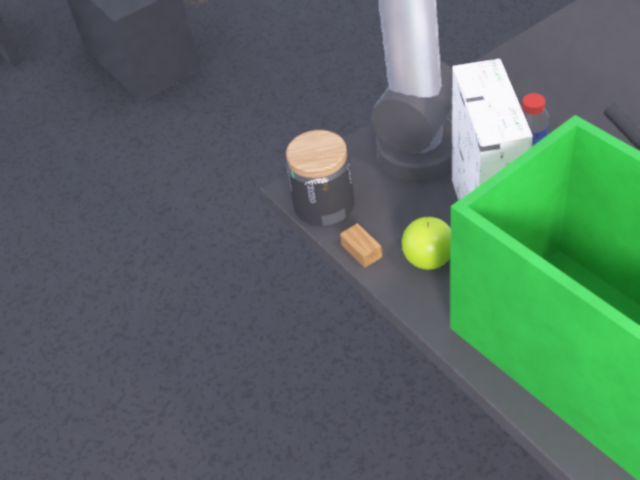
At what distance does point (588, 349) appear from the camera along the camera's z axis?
874 millimetres

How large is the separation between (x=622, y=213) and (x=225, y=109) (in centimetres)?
160.4

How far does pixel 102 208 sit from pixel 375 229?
1212 millimetres

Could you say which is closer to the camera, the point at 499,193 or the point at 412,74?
the point at 499,193

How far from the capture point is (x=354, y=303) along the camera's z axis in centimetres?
195.9

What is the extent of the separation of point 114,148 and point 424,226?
1.468 m

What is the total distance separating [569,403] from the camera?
963 millimetres

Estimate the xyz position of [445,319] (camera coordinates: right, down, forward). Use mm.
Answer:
(158, 100, 1104)

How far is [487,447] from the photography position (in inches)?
66.72

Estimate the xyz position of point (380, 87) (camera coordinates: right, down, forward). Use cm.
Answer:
(16.8, -42.5, 244.8)

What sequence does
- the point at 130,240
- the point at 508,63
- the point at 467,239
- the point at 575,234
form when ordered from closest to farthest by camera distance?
the point at 467,239 → the point at 575,234 → the point at 508,63 → the point at 130,240

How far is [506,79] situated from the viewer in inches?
42.69

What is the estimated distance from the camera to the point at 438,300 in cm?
112.5

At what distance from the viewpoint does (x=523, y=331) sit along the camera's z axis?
3.136 ft

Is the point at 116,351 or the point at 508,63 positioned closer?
the point at 508,63

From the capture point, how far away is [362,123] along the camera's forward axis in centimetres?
235.6

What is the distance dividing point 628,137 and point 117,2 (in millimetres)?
1628
